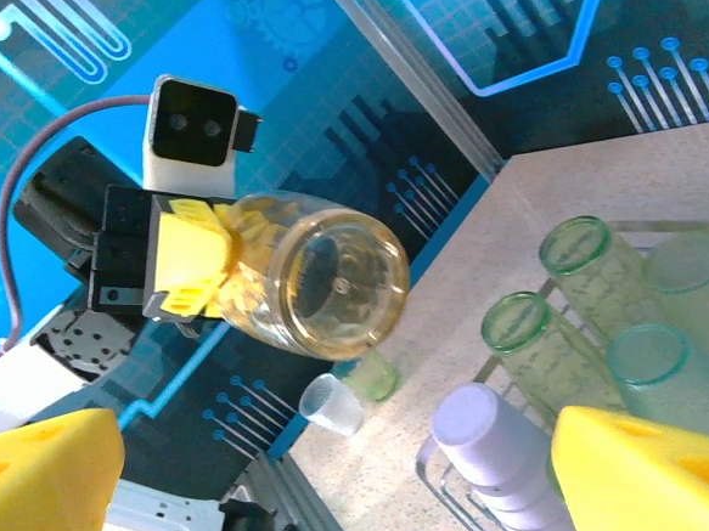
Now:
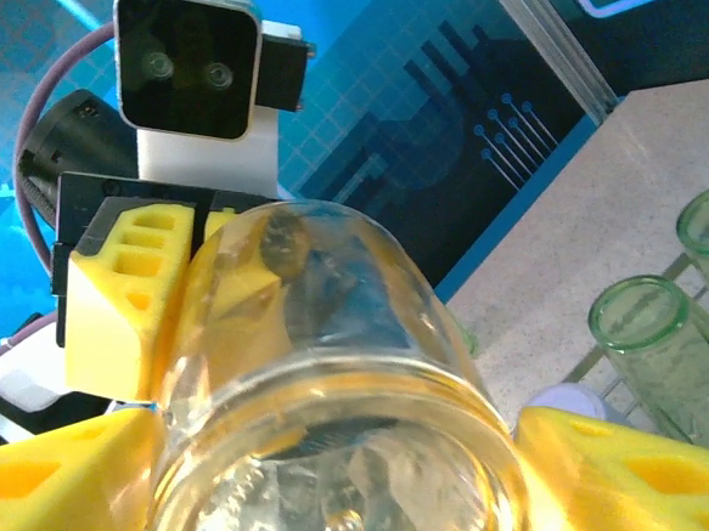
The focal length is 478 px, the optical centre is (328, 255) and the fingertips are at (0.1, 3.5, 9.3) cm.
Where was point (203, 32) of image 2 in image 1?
[205, 104]
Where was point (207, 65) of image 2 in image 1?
[206, 122]
